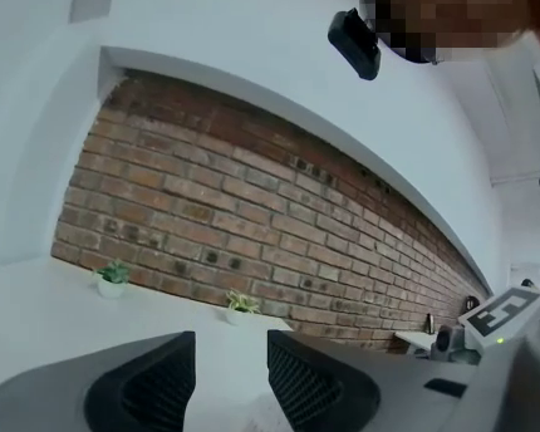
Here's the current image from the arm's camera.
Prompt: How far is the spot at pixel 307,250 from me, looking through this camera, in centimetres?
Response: approximately 68.8 cm

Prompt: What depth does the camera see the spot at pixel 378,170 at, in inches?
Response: approximately 30.6 in

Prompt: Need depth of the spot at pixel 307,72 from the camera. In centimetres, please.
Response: approximately 58.0 cm

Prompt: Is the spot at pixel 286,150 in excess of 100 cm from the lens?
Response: no

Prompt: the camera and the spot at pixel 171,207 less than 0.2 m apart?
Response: no

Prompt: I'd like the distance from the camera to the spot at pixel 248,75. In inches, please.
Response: approximately 19.4 in

